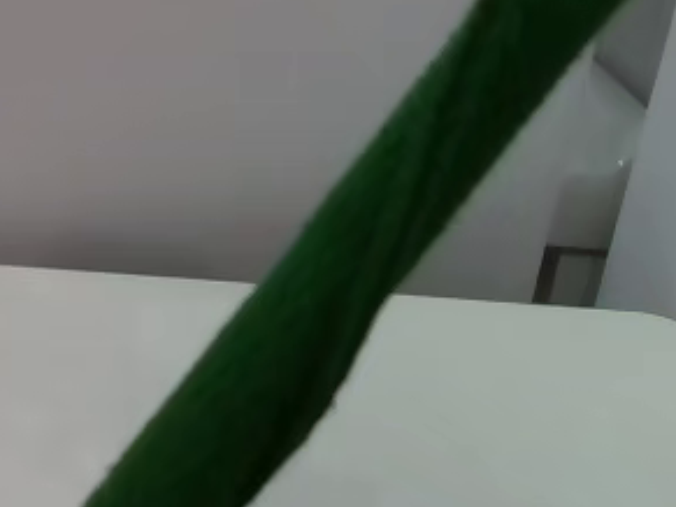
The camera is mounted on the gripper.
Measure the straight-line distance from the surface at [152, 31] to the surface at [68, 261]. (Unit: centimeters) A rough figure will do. roughly 14 cm
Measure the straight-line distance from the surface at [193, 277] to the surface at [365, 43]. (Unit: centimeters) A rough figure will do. roughly 17 cm
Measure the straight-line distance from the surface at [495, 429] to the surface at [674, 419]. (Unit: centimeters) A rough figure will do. roughly 10 cm
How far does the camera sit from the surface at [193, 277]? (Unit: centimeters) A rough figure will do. I'd say 82 cm.
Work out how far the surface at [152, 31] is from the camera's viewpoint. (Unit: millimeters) Its depth is about 759 mm.
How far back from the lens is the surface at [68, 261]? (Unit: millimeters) 799 mm, roughly.
